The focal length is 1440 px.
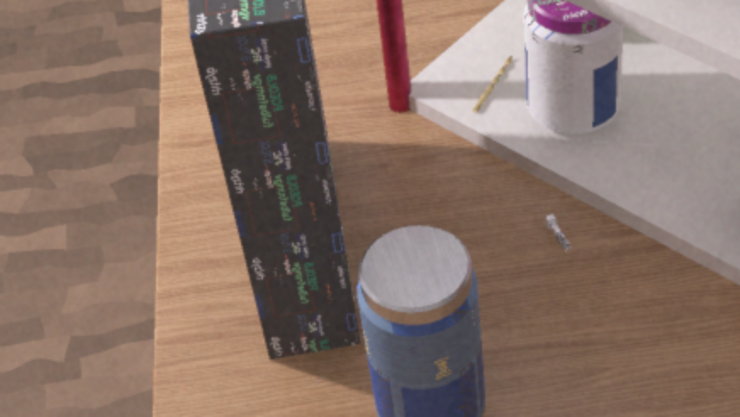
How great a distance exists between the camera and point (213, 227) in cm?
104.0

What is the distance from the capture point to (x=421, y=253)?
820 millimetres

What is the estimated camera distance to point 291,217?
85.8 cm

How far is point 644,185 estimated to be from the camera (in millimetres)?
1005

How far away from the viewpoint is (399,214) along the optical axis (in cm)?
103.0

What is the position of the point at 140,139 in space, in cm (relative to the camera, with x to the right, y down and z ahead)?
(-32.4, -9.8, 205.9)

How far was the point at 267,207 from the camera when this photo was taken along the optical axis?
33.42 inches

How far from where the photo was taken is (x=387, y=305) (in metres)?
0.798

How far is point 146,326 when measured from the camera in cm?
183.0

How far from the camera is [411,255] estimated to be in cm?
82.0
